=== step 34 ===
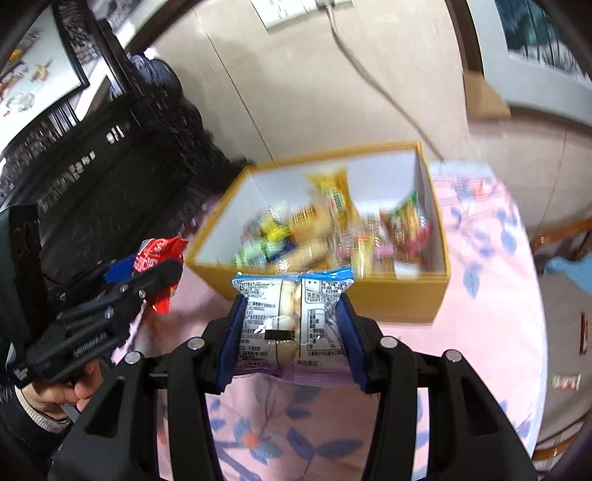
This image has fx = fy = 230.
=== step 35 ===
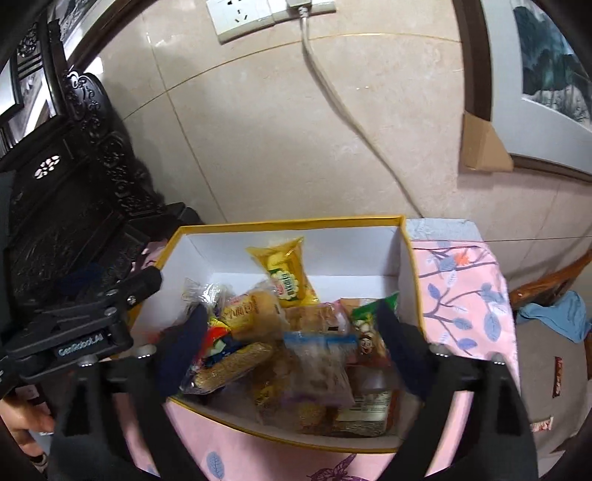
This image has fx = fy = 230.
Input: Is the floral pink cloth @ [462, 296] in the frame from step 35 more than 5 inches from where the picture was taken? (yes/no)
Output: yes
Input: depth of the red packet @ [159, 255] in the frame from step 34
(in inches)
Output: 5.9 inches
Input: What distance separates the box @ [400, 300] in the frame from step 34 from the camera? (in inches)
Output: 7.7 inches
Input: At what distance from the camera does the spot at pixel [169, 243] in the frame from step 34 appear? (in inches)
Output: 6.0 inches
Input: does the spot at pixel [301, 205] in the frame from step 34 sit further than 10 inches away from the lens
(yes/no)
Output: yes
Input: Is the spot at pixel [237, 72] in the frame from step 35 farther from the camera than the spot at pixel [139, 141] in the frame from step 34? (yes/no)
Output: no
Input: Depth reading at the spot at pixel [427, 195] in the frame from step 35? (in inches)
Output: 13.9 inches
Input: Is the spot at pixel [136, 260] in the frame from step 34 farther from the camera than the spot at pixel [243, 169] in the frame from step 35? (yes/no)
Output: no
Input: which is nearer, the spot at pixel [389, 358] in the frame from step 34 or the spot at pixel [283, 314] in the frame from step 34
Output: the spot at pixel [389, 358] in the frame from step 34
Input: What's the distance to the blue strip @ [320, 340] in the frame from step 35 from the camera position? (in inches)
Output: 8.9 inches
